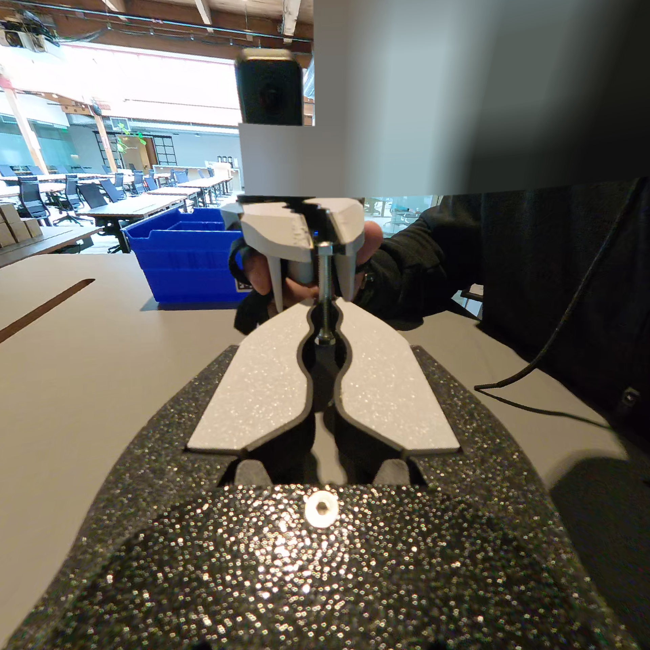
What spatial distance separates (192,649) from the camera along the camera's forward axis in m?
0.036

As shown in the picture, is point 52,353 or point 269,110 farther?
point 52,353

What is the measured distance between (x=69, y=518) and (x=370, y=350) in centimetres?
19.8

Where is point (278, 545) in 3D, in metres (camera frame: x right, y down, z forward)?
(-0.008, 0.037, 0.045)

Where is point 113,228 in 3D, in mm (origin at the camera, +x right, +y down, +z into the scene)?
(-2618, -1193, 3377)

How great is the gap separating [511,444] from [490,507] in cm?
1.9

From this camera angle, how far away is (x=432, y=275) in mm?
366

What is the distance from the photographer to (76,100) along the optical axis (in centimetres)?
486.3

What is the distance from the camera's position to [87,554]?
0.155 feet

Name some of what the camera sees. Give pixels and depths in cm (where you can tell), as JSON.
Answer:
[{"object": "black cable", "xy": [522, 374]}, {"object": "hex nut", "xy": [325, 339], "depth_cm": 13.3}, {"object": "blue bin", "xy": [182, 253], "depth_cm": 35.6}, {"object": "grey table", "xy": [88, 369], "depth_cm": 26.2}]

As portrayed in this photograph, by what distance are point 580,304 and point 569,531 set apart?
18.9 cm

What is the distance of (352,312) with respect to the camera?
0.116 metres

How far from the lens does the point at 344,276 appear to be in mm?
160

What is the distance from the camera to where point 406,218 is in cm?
435.9

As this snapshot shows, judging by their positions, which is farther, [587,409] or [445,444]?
[587,409]

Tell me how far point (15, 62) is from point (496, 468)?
25.013ft

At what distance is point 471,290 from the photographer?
0.430 meters
